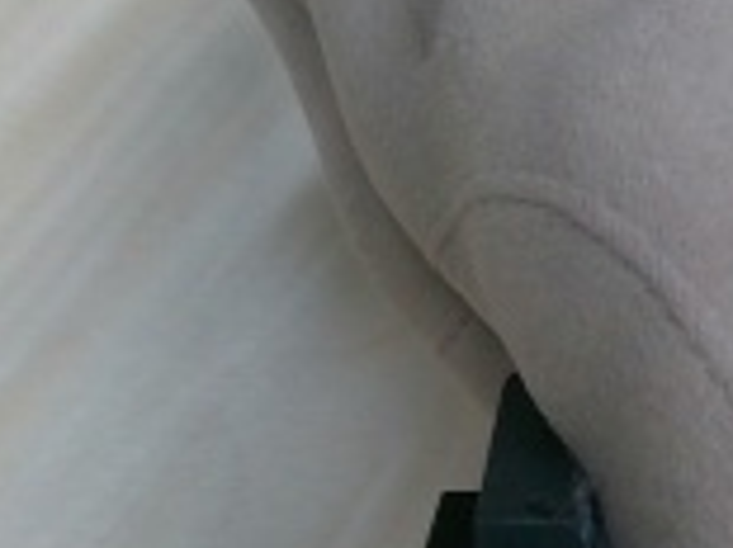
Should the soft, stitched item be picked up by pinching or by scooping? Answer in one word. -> Pinching
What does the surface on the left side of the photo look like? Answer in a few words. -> Pale, with faint diagonal streaks
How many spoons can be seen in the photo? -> There are no spoons in view.
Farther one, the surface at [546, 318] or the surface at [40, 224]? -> surface at [40, 224]
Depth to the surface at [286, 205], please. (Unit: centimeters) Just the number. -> 20.0
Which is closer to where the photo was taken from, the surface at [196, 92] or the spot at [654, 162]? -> spot at [654, 162]
